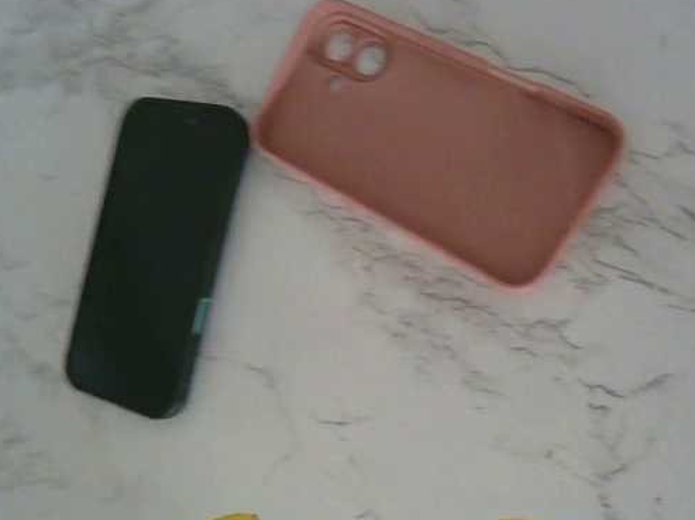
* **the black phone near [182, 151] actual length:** 14.8 centimetres
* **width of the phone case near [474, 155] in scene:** 7.5 centimetres
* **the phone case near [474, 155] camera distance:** 22.4 centimetres
